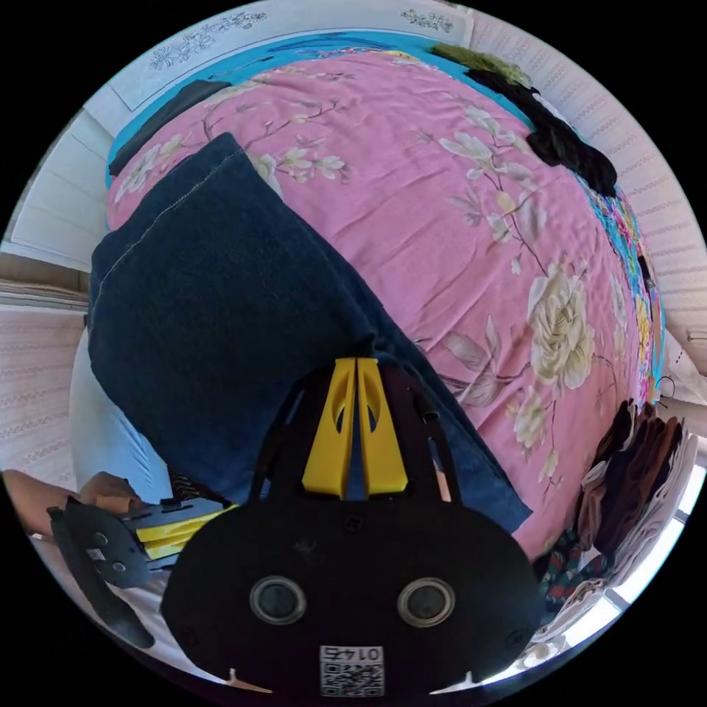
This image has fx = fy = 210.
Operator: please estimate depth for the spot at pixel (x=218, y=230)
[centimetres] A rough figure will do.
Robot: Roughly 13 cm
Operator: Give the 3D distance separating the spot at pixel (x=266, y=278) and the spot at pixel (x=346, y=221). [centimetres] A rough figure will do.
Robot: Roughly 8 cm
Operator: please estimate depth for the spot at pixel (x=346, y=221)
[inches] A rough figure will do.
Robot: Roughly 6 in
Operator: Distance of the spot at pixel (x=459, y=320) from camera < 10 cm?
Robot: No
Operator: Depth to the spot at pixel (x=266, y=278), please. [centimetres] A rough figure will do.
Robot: Roughly 14 cm
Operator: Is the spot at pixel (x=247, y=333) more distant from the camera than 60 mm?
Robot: Yes
